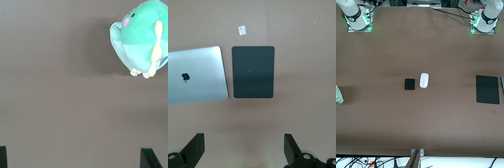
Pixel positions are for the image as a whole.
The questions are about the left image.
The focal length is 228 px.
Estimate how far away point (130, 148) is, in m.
0.594
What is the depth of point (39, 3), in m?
0.535
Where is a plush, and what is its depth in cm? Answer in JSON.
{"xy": [146, 39], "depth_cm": 37.5}
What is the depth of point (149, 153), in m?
0.135
